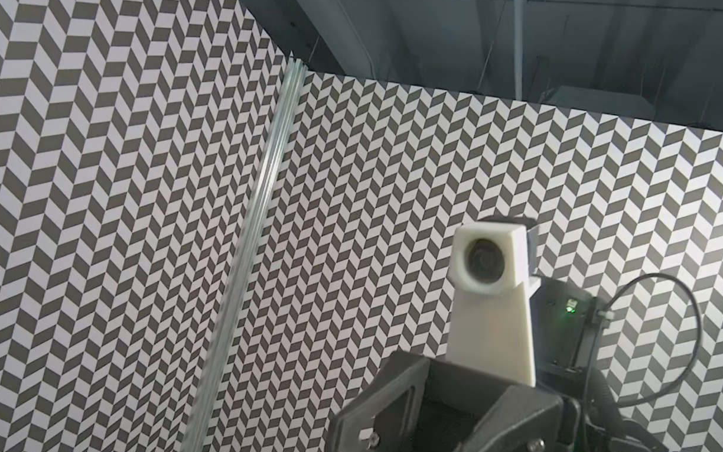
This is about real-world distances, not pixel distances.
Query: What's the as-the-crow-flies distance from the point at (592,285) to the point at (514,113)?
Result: The distance is about 299 millimeters.
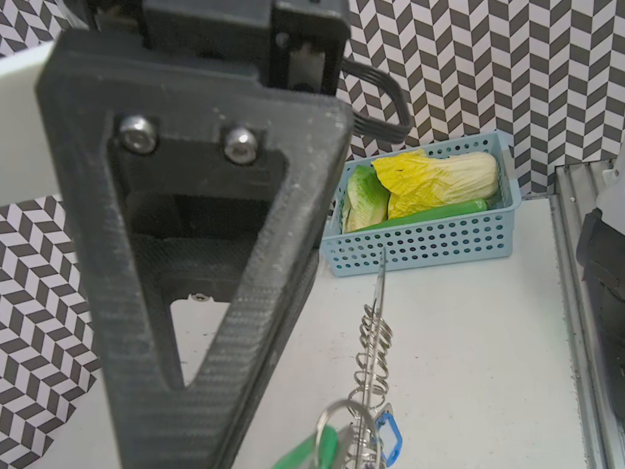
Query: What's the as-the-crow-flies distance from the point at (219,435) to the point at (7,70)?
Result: The distance is about 104 millimeters.
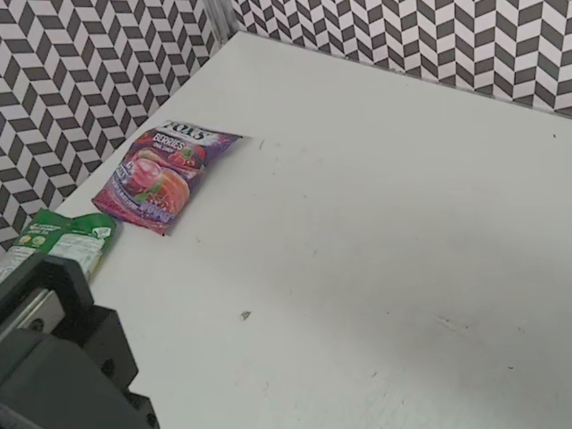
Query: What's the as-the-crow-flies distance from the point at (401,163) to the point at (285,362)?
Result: The distance is about 253 millimeters.
